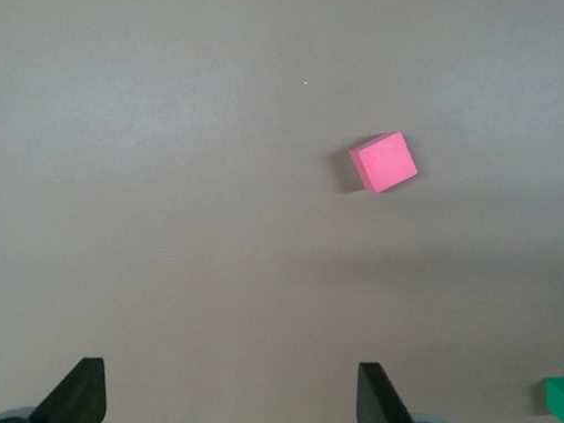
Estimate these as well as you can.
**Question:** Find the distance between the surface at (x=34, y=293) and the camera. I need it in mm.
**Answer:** 635 millimeters

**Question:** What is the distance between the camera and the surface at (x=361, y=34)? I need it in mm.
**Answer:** 590 millimeters

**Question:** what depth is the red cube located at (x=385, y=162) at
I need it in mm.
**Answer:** 560 millimeters

